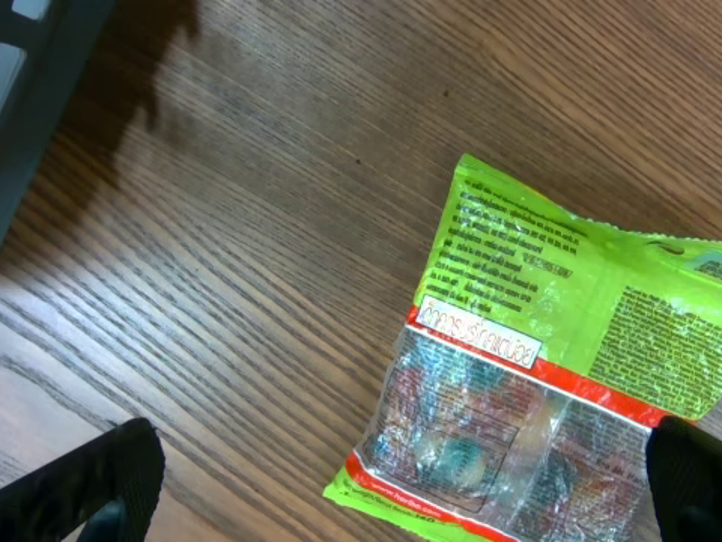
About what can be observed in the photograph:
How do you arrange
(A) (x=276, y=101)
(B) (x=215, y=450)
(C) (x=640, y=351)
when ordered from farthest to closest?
(B) (x=215, y=450)
(A) (x=276, y=101)
(C) (x=640, y=351)

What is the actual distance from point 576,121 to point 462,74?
0.05 metres

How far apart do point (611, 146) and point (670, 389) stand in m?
0.10

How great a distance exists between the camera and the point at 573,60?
0.19m

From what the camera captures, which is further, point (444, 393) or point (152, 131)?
point (152, 131)

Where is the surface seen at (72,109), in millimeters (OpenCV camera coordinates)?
(-123, -69, 221)

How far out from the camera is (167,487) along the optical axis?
0.812ft

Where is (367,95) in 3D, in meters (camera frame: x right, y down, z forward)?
(0.003, -0.072, 0.203)

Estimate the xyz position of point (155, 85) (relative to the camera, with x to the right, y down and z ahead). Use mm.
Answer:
(-86, -78, 214)

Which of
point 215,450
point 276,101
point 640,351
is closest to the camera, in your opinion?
point 640,351

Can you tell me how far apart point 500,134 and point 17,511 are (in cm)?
18.7

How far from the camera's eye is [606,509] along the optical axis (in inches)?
7.25

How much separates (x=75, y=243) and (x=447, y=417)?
0.596 feet

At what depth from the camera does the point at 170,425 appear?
24.1 centimetres

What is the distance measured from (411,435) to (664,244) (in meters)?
0.12

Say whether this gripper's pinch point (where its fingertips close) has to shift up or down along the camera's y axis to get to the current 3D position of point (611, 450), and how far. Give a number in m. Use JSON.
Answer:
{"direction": "down", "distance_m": 0.037}

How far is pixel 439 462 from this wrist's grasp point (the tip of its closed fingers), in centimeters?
11.4

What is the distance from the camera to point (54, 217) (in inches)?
9.10

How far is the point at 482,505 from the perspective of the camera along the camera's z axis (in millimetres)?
195

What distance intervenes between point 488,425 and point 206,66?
18.7 centimetres

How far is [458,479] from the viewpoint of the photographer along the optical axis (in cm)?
19.6

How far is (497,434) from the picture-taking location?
19.1cm

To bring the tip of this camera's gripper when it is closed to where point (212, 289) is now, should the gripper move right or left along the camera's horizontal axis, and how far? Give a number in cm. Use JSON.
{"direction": "left", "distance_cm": 7.4}

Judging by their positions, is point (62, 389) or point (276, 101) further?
point (62, 389)

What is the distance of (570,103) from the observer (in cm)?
19.2

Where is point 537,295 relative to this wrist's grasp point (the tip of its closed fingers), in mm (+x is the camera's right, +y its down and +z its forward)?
(60, -24, 89)
